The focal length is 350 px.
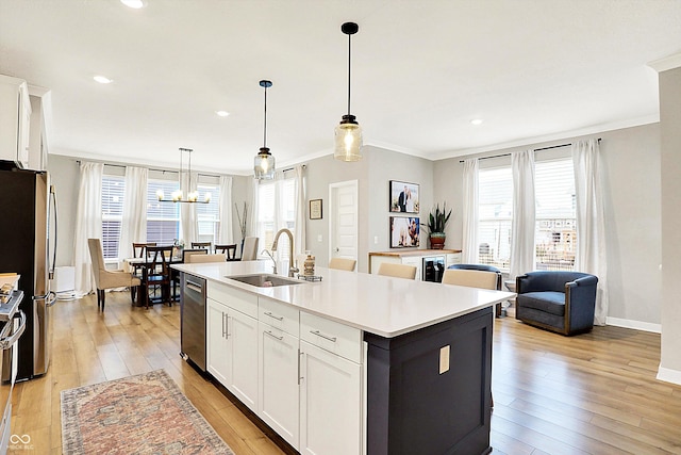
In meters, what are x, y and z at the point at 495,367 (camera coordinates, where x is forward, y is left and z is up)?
(3.27, -1.46, -1.32)

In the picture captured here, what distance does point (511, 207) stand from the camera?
5.73 m

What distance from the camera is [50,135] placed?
5.30 m

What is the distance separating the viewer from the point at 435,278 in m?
5.89

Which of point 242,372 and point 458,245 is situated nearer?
point 242,372

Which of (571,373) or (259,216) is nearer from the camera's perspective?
(571,373)

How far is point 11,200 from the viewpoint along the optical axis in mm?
2781

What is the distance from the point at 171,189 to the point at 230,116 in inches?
163

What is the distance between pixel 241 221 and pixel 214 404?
666cm

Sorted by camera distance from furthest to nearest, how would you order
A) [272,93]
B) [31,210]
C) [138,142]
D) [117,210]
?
[117,210] > [138,142] > [272,93] > [31,210]

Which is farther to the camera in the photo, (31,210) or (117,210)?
(117,210)

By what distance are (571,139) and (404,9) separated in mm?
4138

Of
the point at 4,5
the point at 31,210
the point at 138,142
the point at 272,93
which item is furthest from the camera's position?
the point at 138,142

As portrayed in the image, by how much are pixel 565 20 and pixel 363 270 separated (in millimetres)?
4128

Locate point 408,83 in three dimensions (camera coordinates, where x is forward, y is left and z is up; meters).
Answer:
(3.44, -0.67, 1.42)

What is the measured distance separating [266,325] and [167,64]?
248 centimetres

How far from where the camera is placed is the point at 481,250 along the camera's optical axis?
20.0 ft

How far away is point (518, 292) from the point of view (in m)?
4.92

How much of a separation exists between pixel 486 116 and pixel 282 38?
9.62 ft

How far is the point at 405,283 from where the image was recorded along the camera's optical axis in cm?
256

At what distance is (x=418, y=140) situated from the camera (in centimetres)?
561

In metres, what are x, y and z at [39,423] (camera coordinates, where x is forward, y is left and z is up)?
(2.29, 1.99, -1.30)

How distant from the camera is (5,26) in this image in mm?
2486
